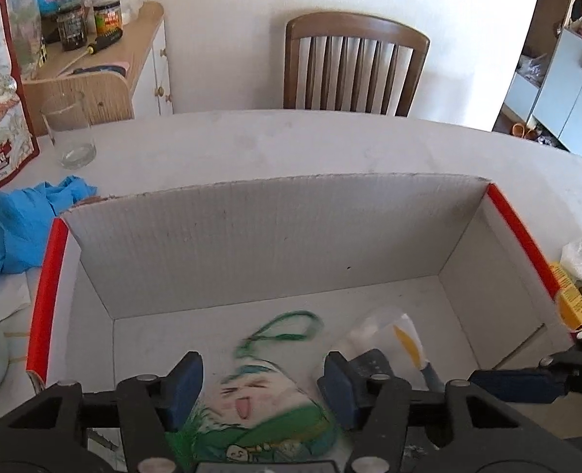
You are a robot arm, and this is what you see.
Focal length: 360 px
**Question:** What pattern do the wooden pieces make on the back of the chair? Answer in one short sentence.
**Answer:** They form a row of upright slats with gaps between them.

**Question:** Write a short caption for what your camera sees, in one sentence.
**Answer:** A black gripper reaches over an open white box with red edges, which holds a few items on a pale table.

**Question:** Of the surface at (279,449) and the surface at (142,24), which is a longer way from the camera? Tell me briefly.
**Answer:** The surface at (142,24).

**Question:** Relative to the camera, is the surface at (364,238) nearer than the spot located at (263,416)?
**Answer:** no

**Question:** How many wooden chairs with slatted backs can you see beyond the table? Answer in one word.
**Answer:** One

